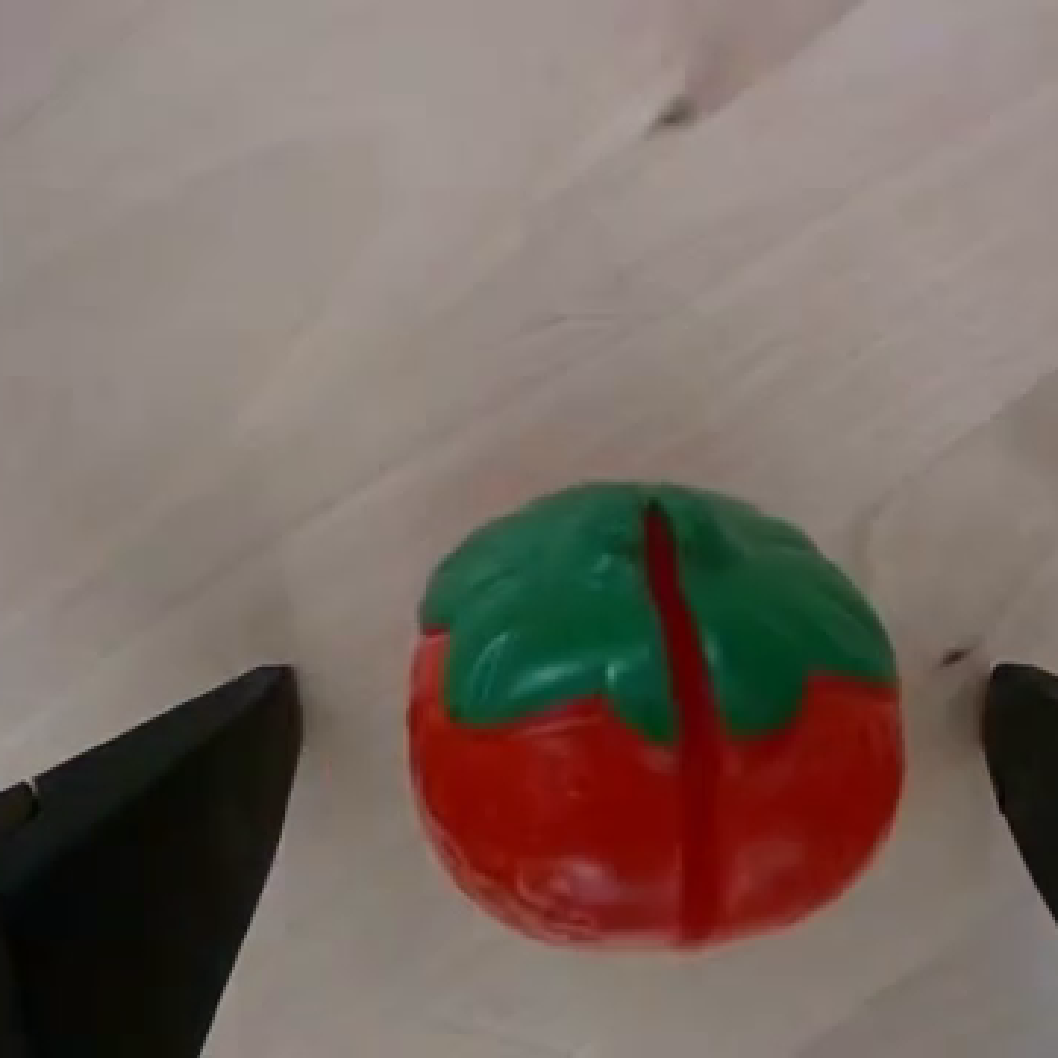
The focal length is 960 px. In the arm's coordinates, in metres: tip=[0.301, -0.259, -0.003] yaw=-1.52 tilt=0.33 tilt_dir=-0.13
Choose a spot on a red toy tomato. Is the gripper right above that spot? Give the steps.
Red toy tomato: pixel (653, 715)
Where the gripper would land: (616, 704)
Offset right in the picture ≈ -0.004 m
Offset up in the picture ≈ 0.007 m
Picture right, in the arm's axes = (cos(yaw), sin(yaw)) = (cos(-1.52), sin(-1.52)) = (0.051, -0.999)
Picture up, in the arm's axes = (-sin(yaw), cos(yaw)) = (0.999, 0.051)
Move = offset right * picture right + offset up * picture up = -0.004 * (0.051, -0.999) + 0.007 * (0.999, 0.051) = (0.007, 0.004) m
Target = tip + move = (0.301, -0.259) + (0.007, 0.004) = (0.308, -0.255) m
Length of the move = sqrt(0.007^2 + 0.004^2) = 0.008 m
Lined up (within 0.02 m)? 0.008 < 0.02, so yes
